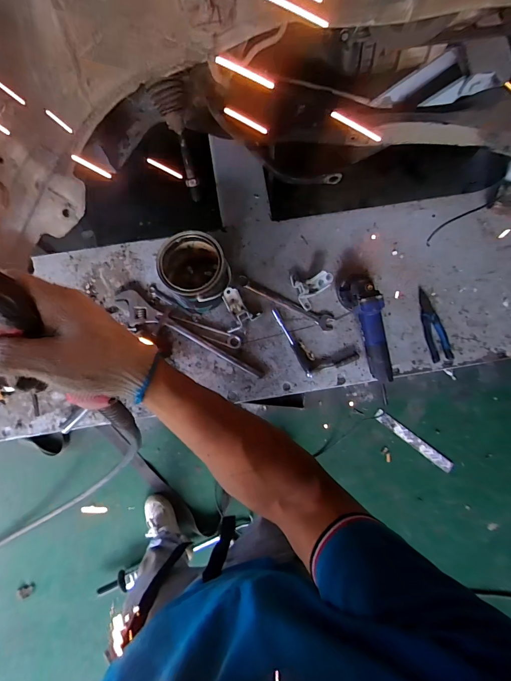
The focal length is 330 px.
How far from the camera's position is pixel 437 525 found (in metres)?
1.343

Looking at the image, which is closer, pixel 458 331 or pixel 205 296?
pixel 205 296

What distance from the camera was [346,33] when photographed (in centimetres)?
53.8

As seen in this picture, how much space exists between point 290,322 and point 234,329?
157 millimetres

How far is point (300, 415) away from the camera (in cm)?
138.7

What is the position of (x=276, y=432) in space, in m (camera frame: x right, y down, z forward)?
(0.023, 0.101, 0.359)

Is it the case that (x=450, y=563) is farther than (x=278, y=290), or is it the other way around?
(x=450, y=563)

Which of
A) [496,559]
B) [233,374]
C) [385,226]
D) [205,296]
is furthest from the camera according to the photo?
[496,559]

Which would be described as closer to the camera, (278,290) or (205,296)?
(205,296)

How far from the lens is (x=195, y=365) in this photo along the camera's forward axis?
0.873 m

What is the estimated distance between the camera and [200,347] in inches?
34.79

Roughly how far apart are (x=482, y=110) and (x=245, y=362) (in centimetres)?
71.8

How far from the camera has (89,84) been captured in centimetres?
46.3

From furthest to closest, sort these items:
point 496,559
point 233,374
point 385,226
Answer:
point 496,559 > point 385,226 > point 233,374

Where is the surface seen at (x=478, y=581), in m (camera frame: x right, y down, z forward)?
(0.884, 0.956, 1.299)

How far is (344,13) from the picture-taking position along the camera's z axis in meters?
0.384

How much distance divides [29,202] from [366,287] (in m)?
0.738

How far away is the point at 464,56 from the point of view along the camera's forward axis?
48.44 inches

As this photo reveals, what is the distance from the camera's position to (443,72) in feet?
4.251

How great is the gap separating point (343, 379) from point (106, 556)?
45.95 inches

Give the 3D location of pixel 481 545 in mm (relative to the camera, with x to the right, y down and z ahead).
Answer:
(897, 813, 1296)

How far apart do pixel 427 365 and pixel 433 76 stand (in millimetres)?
1236

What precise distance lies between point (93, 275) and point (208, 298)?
0.378 m
